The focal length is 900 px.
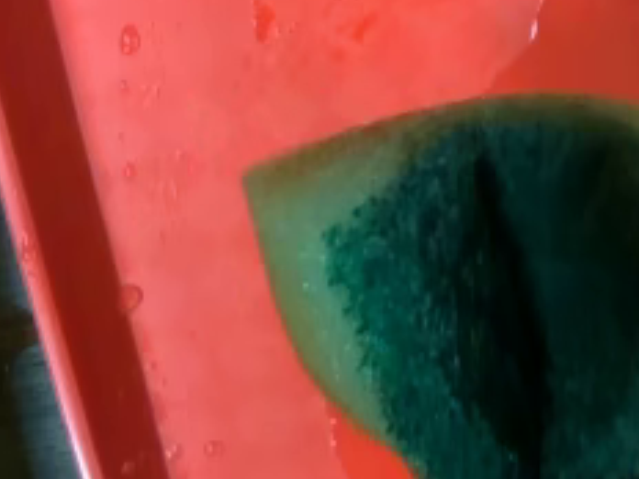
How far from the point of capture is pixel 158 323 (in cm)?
21.2

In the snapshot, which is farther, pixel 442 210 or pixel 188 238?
pixel 188 238

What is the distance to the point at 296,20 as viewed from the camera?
192 mm

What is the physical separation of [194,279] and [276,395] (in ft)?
0.111

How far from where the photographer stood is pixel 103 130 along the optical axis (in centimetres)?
19.7

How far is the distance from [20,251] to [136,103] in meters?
0.036

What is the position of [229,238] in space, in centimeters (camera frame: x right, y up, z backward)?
(-1.8, 0.1, -20.7)

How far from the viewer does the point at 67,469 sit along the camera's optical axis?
223 mm

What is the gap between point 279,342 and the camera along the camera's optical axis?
0.215 meters

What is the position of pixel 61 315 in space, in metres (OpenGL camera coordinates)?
(-0.049, -0.014, -0.198)

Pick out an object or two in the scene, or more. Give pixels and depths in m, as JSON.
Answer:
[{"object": "single green sponge", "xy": [541, 268], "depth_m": 0.075}]

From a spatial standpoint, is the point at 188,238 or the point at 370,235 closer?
the point at 370,235

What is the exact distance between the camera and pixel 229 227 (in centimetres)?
20.6

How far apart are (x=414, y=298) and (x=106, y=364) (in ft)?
0.465

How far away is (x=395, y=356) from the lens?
0.252ft

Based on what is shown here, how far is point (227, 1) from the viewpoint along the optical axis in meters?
0.190

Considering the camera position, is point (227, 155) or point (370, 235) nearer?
point (370, 235)
